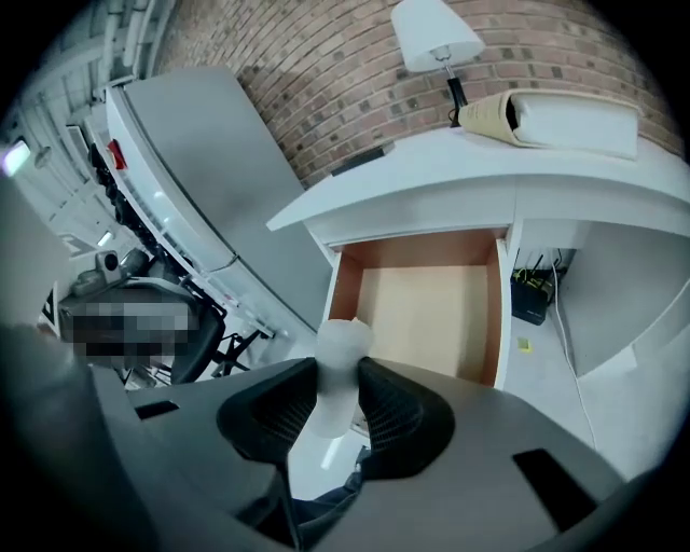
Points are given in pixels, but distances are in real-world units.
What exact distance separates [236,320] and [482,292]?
1.796 metres

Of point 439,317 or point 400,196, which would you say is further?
point 439,317

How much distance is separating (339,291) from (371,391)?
254 mm

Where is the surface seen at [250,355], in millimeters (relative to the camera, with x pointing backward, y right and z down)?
(-1177, -769, 658)

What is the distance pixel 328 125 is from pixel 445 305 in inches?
31.30

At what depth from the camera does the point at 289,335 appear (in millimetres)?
1086

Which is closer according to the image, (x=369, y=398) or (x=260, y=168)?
(x=369, y=398)

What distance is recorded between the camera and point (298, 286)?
0.745 m

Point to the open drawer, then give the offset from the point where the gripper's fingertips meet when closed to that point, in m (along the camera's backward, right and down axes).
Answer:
(431, 297), offset (-0.195, 0.185, -0.012)

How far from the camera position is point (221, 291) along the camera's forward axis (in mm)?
879

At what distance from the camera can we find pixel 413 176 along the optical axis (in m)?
0.116

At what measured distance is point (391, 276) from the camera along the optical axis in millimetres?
365

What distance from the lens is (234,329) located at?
53.74 inches

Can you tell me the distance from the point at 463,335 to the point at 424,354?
3.13 inches

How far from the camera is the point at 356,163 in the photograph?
268 mm

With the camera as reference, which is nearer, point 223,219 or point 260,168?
point 223,219

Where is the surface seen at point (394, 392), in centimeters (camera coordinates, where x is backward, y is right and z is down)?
(-6.6, 2.4, 5.5)

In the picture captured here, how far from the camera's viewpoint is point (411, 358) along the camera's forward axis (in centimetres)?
28.5
